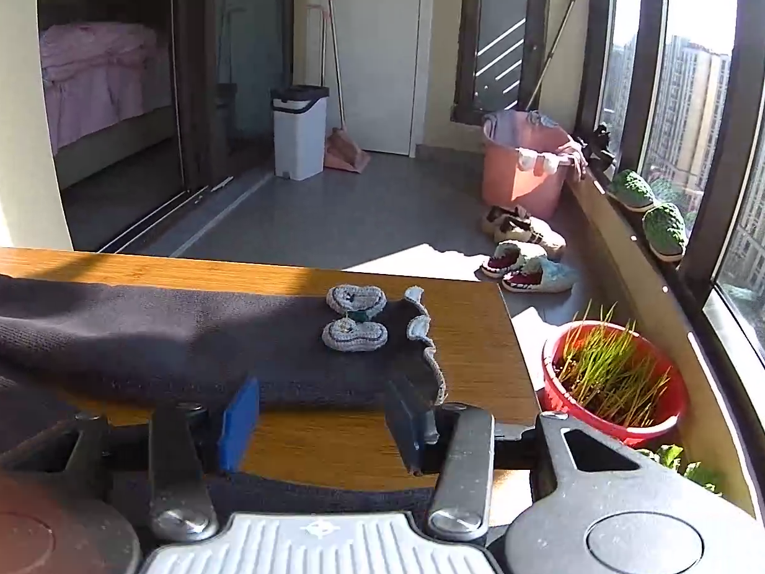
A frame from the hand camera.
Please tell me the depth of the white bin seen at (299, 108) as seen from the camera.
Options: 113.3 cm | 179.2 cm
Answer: 179.2 cm
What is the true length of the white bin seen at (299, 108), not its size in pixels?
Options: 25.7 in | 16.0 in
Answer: 16.0 in
